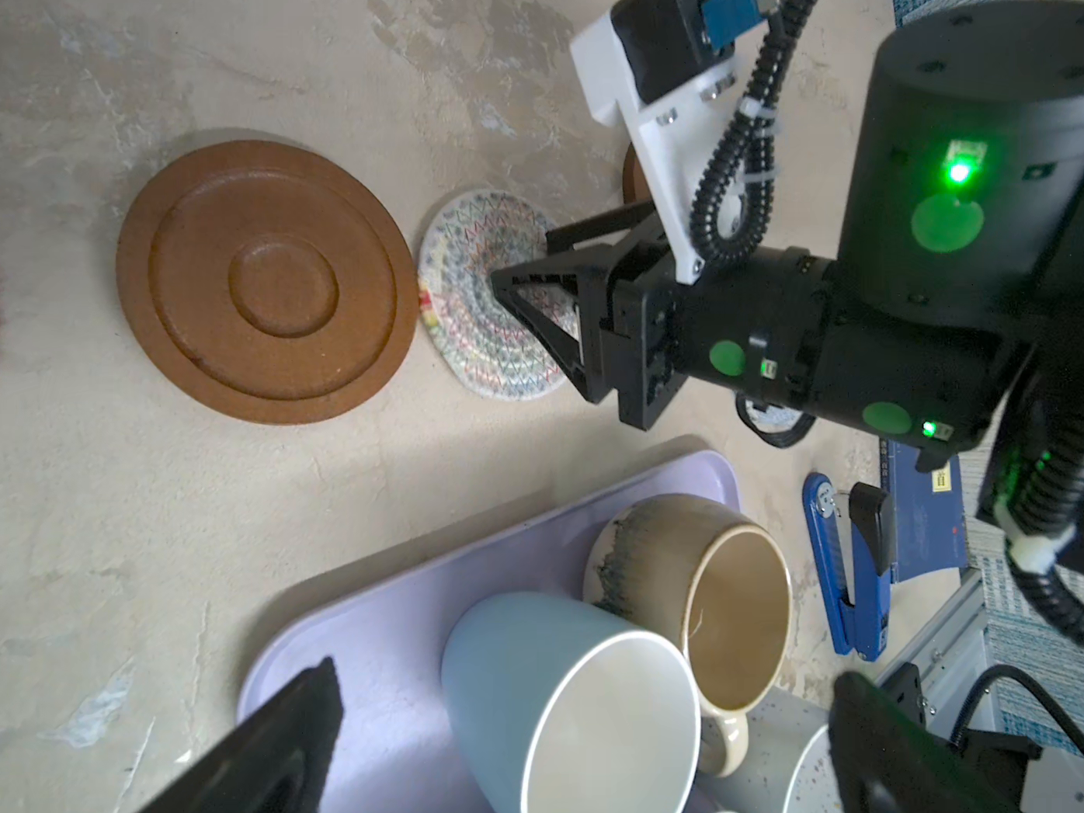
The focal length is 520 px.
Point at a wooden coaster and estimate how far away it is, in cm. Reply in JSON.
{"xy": [266, 272], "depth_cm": 21.2}
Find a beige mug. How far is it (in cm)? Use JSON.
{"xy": [686, 569], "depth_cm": 23.7}
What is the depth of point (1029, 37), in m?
0.12
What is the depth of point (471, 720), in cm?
20.4
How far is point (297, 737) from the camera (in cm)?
7.9
